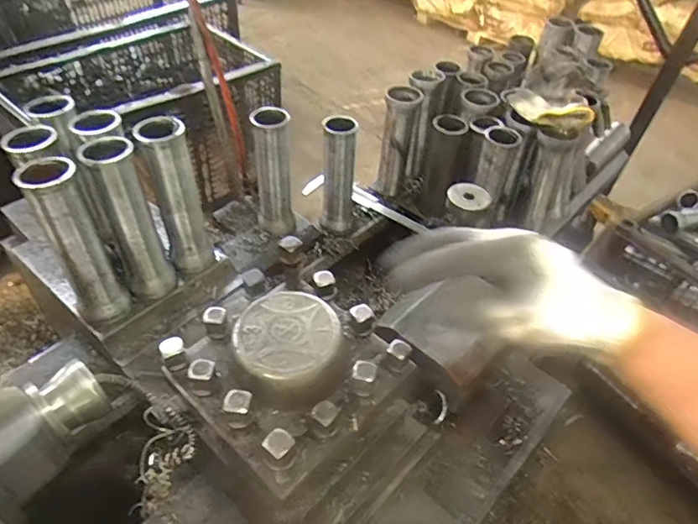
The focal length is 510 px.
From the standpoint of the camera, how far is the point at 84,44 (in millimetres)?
1847

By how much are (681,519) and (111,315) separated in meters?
1.486

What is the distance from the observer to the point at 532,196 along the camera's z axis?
2.539 feet

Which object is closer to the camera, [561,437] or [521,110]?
[521,110]

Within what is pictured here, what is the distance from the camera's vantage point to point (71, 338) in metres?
0.621

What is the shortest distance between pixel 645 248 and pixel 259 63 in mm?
1332

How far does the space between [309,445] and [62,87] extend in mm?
1918

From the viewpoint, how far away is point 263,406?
1.255 feet

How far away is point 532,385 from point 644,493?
3.454 feet

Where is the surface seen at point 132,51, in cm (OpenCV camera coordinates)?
(-82.0, -79.4, 191.8)

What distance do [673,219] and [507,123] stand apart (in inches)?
30.04

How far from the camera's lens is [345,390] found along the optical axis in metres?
0.390

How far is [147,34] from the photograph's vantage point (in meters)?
1.894

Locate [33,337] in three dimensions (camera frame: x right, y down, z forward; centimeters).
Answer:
(-84.3, 20.1, 135.7)

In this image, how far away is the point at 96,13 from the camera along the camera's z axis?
2346 millimetres

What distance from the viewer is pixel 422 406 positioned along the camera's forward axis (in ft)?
1.690

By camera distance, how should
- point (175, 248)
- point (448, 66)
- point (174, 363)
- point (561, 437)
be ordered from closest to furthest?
point (174, 363) < point (175, 248) < point (448, 66) < point (561, 437)

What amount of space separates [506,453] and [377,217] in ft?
1.429

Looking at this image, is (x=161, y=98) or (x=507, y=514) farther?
(x=161, y=98)

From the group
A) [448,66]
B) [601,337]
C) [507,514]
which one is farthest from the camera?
[507,514]

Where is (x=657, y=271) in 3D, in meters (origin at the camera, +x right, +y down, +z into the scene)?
(0.724, 0.023, 1.192)

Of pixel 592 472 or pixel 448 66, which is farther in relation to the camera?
pixel 592 472

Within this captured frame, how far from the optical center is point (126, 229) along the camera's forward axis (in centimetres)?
55.4
